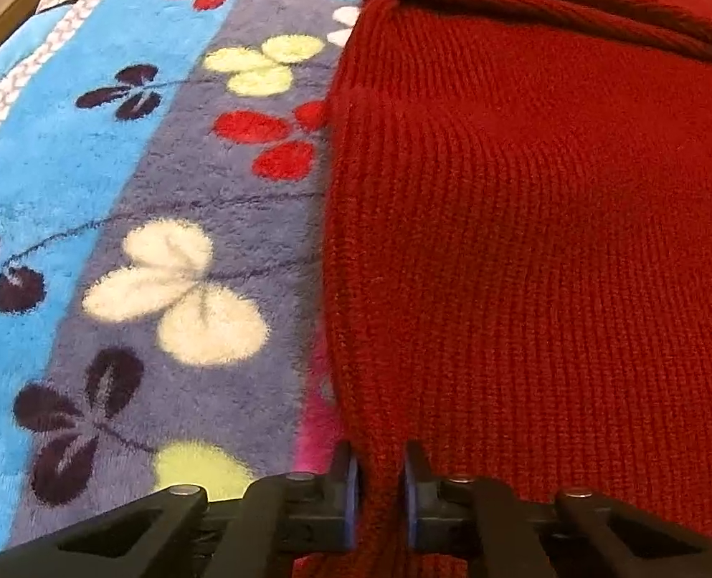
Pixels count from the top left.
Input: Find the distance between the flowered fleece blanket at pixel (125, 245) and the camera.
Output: ~0.218m
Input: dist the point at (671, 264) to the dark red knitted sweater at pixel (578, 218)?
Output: ~0.052m
